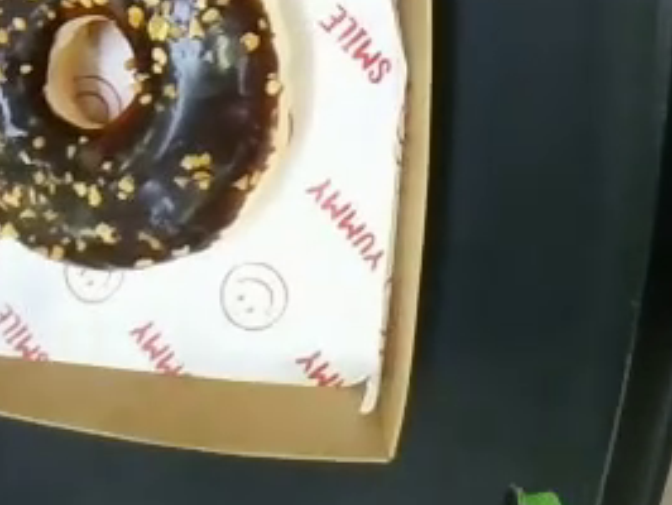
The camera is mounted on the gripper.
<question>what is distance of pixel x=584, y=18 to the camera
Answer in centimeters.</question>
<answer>It's 20.6cm away.</answer>
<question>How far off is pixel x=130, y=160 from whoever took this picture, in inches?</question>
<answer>Close to 7.5in.</answer>
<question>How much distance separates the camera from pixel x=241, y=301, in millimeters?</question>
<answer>Pixel x=241, y=301 sits about 230mm away.</answer>
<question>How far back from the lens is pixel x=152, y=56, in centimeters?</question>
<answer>18.3cm or so.</answer>
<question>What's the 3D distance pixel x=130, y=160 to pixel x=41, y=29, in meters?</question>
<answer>Somewhere around 0.037m.</answer>
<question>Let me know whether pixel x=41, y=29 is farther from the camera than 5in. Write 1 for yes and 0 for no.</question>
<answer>1</answer>
